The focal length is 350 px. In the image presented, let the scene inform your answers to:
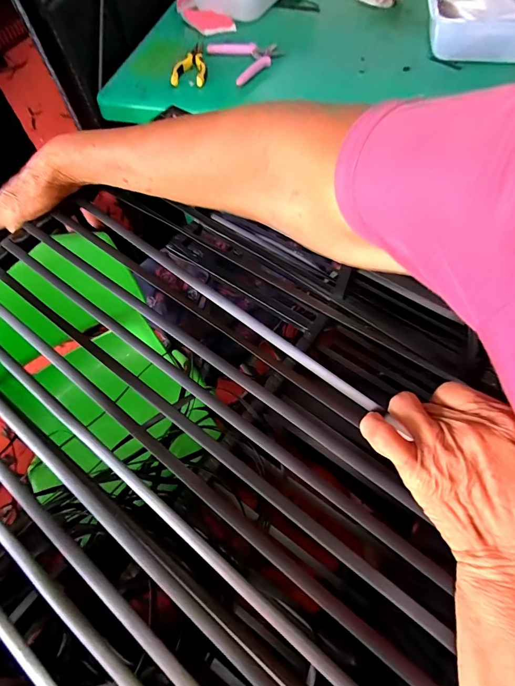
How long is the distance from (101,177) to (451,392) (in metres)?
0.325

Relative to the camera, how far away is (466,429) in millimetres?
199

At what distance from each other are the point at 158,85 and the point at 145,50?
0.178 meters

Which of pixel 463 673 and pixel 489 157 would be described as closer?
pixel 489 157

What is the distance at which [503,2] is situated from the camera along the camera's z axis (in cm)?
62.2

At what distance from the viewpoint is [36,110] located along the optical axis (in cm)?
148.8

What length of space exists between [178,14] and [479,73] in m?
0.637

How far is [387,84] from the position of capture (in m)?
0.676

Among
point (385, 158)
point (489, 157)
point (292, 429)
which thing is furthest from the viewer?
point (292, 429)

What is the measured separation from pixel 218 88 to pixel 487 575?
790 millimetres

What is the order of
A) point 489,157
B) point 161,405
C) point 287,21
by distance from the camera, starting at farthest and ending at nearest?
point 287,21
point 161,405
point 489,157

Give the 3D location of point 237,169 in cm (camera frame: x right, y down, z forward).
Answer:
(-1.4, -11.8, 23.9)

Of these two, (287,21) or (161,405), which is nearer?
(161,405)

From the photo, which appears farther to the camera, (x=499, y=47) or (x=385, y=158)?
(x=499, y=47)

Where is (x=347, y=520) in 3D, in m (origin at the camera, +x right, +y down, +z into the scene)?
(0.098, 0.194, 0.386)

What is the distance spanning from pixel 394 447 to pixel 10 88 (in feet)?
6.729

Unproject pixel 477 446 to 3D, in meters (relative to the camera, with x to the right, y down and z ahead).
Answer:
(0.120, 0.057, 0.193)

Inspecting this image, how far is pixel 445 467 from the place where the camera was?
0.645 ft

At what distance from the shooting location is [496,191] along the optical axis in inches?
5.23

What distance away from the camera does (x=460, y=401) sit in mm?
218

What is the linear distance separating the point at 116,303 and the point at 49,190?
26.3 cm

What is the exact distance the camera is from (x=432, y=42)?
68.6 centimetres

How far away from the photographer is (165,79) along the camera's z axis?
684 millimetres
